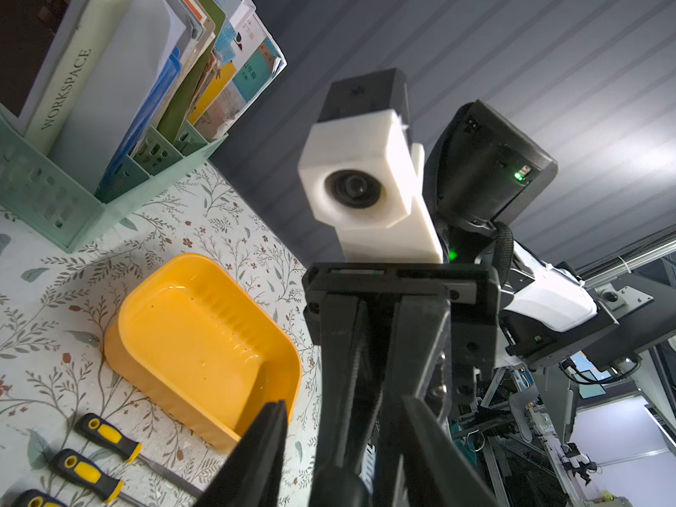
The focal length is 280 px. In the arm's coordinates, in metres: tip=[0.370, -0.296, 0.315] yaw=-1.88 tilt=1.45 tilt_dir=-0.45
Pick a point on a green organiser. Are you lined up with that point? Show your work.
Green organiser: at (53, 197)
Where the gripper would land, going straight down: (329, 418)
Error right in the picture ≈ -0.163 m
Error up in the picture ≈ 0.208 m
Picture right, in the arm's axes = (cos(yaw), sin(yaw)) = (cos(-1.88), sin(-1.88)) = (-0.304, -0.953)
Picture up, in the arm's axes = (-sin(yaw), cos(yaw)) = (0.953, -0.304)
Move = error right × picture right + error up × picture up = -0.163 × (-0.304, -0.953) + 0.208 × (0.953, -0.304) = (0.248, 0.092) m
Target = tip + move = (0.370, -0.296) + (0.248, 0.092) = (0.618, -0.204) m
Distance to move = √(0.248² + 0.092²) = 0.265 m
Lined up (within 0.02 m)? 0.265 ≥ 0.02, so no
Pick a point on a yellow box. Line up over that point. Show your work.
Yellow box: at (197, 345)
Where the gripper would land, going straight down: (329, 418)
Error right in the picture ≈ 0.042 m (measured in the arm's xy plane; from this camera angle, the point appears left of the landing spot)
Error up in the picture ≈ 0.186 m
Picture right, in the arm's axes = (cos(yaw), sin(yaw)) = (cos(-1.88), sin(-1.88)) = (-0.304, -0.953)
Picture up, in the arm's axes = (-sin(yaw), cos(yaw)) = (0.953, -0.304)
Move = error right × picture right + error up × picture up = 0.042 × (-0.304, -0.953) + 0.186 × (0.953, -0.304) = (0.164, -0.097) m
Target = tip + move = (0.370, -0.296) + (0.164, -0.097) = (0.534, -0.393) m
Distance to move = √(0.164² + (-0.097)²) = 0.191 m
Already lined up (within 0.02 m)? 0.191 ≥ 0.02, so no
